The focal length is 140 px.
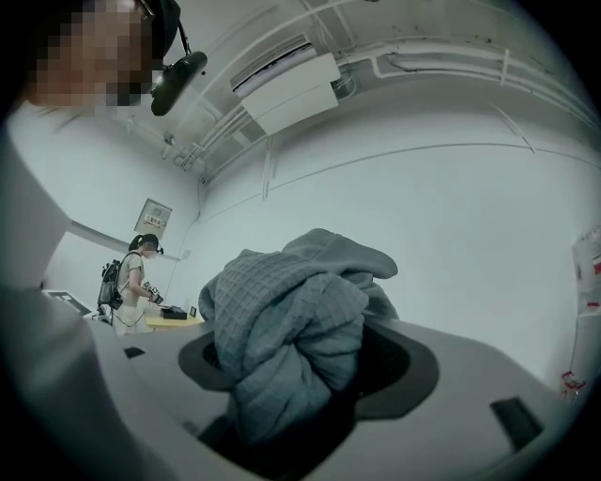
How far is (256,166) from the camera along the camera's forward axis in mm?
1699

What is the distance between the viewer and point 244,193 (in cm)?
159.9

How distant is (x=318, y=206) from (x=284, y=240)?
1.174 feet

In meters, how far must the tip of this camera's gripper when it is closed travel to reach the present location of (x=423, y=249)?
0.79

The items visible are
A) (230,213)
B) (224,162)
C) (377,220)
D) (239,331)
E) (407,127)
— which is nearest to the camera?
(239,331)

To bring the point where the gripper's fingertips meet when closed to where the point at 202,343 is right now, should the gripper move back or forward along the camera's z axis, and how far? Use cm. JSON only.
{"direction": "back", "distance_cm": 4.7}

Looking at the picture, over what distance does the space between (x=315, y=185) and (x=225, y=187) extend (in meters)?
1.67

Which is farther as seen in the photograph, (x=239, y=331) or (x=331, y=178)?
(x=331, y=178)

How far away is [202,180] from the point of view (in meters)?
2.31

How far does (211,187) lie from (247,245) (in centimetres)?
202.9

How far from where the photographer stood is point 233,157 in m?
1.87

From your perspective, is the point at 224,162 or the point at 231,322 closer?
the point at 231,322

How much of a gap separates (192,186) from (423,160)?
10.803ft

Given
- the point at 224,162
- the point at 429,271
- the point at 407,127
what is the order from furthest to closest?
the point at 224,162 → the point at 407,127 → the point at 429,271

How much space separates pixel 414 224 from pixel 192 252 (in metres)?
2.74

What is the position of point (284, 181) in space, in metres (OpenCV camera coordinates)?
(-0.177, -0.589, 1.282)

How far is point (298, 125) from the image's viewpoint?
5.403ft

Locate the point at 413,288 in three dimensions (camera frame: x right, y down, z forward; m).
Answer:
(0.537, 0.220, 0.568)

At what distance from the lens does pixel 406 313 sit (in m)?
0.55

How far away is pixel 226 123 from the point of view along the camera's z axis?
1.42 metres

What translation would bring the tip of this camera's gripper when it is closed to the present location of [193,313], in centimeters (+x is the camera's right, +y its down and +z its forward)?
(-137.0, 83.1, 132.4)

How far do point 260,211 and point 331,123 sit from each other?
4.287 ft

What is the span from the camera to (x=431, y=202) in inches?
24.60

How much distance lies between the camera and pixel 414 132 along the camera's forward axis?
80.0 centimetres

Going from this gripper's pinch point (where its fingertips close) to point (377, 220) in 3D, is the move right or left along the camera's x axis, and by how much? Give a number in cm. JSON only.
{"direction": "right", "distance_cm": 43.9}

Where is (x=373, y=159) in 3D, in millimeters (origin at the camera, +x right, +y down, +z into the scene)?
(519, -621, 891)

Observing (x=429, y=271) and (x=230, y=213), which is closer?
(x=429, y=271)
